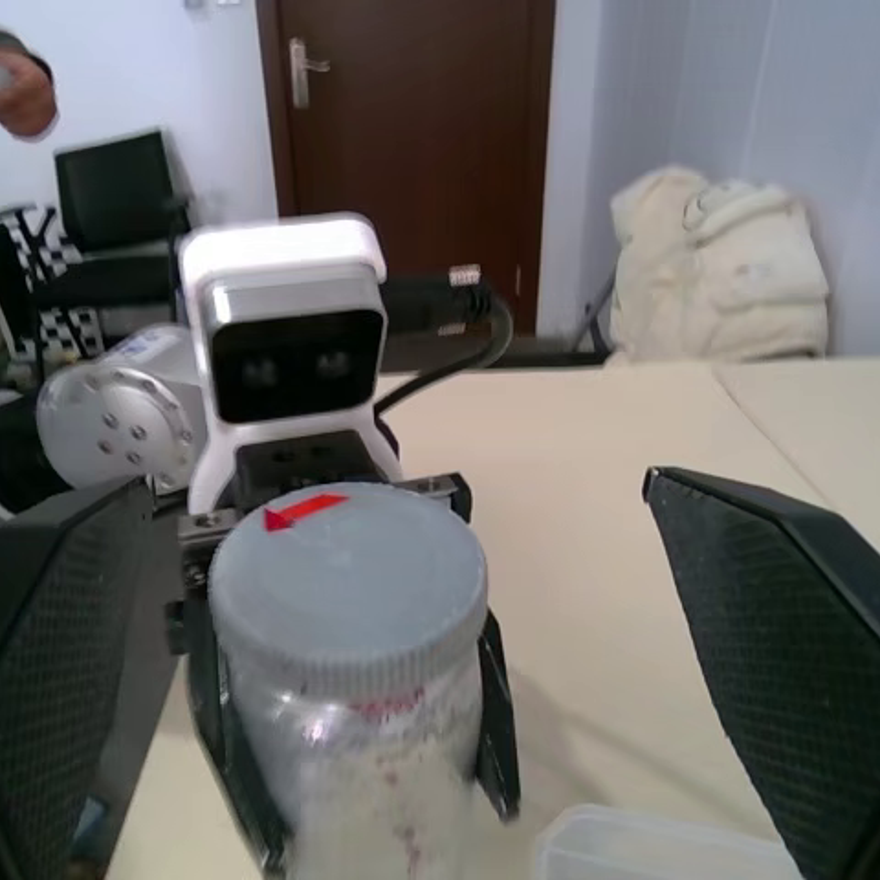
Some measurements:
width of the grey lid in scene - 41 millimeters.
the grey lid depth estimate - 103 millimeters.
